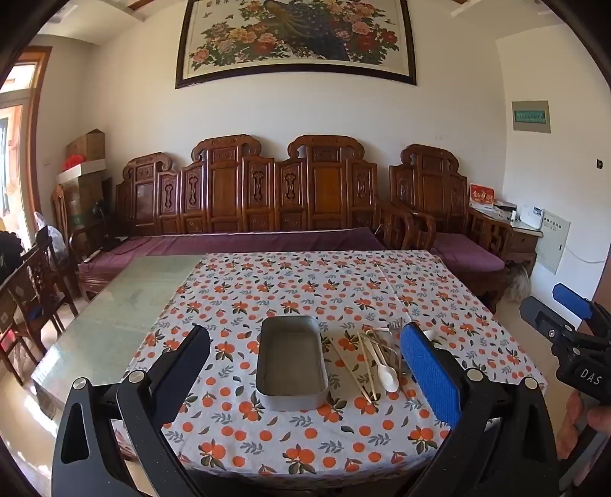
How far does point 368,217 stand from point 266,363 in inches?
52.72

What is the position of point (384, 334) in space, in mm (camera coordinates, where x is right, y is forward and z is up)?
(193, 528, -181)

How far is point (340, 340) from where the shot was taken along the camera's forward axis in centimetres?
52.1

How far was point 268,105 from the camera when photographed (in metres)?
1.371

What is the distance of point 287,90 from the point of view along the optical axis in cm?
132.8

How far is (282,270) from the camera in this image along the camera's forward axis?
2.713 ft

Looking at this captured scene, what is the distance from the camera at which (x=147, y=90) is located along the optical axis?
120.9cm

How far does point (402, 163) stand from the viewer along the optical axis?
4.943ft

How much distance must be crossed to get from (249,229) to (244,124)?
76.3 cm

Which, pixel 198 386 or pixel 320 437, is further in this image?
pixel 198 386

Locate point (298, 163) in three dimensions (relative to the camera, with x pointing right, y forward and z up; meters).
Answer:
(-0.047, 1.499, 0.655)

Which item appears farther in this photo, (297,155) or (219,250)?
(297,155)

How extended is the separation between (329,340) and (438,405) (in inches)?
18.51

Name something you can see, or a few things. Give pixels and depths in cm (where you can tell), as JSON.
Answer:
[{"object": "empty grey metal tray", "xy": [291, 359], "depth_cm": 46.4}, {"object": "glass-topped table", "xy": [126, 306]}, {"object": "fork", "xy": [395, 328], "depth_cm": 54.5}, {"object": "white plastic spoon", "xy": [386, 373], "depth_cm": 39.7}]

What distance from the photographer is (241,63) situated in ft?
3.937

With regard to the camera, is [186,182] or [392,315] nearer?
[392,315]

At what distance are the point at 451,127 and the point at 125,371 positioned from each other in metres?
2.308

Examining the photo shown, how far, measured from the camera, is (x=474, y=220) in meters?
1.443
